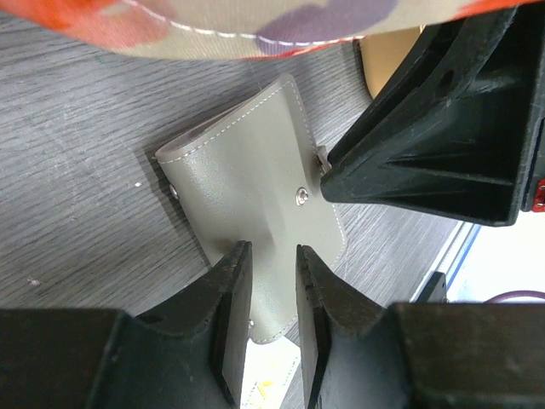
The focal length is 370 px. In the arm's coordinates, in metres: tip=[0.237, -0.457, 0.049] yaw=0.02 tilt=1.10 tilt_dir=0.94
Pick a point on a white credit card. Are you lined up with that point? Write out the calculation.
White credit card: at (272, 358)
Where the gripper would land, going straight down: (224, 242)
Offset right in the image ≈ 0.037 m
Offset up in the image ≈ -0.071 m
Image right, in the arm's axes = (cos(yaw), sin(yaw)) = (cos(0.02), sin(0.02)) = (1.000, 0.020)
Image up, in the arm's axes = (-sin(yaw), cos(yaw)) = (-0.020, 1.000)
Move = offset right × image right + offset up × image up = 0.037 × (1.000, 0.020) + (-0.071) × (-0.020, 1.000) = (0.038, -0.070) m
New position = tip + move = (0.237, -0.457) + (0.038, -0.070) = (0.275, -0.527) m
Distance to move = √(0.038² + (-0.070)²) = 0.080 m
Lined up (within 0.02 m)? 0.080 ≥ 0.02, so no
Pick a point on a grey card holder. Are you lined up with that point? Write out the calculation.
Grey card holder: at (239, 165)
Where the gripper would land, going straight down: (224, 242)
Offset right in the image ≈ -0.011 m, ignoring height (the point only appears right of the landing spot because of the viewpoint)
Offset up in the image ≈ 0.034 m
Image right, in the arm's axes = (cos(yaw), sin(yaw)) = (cos(0.02), sin(0.02)) = (1.000, 0.020)
Image up, in the arm's axes = (-sin(yaw), cos(yaw)) = (-0.020, 1.000)
Move = offset right × image right + offset up × image up = -0.011 × (1.000, 0.020) + 0.034 × (-0.020, 1.000) = (-0.012, 0.034) m
New position = tip + move = (0.237, -0.457) + (-0.012, 0.034) = (0.225, -0.423) m
Distance to move = √((-0.012)² + 0.034²) = 0.036 m
Lined up (within 0.02 m)? 0.036 ≥ 0.02, so no
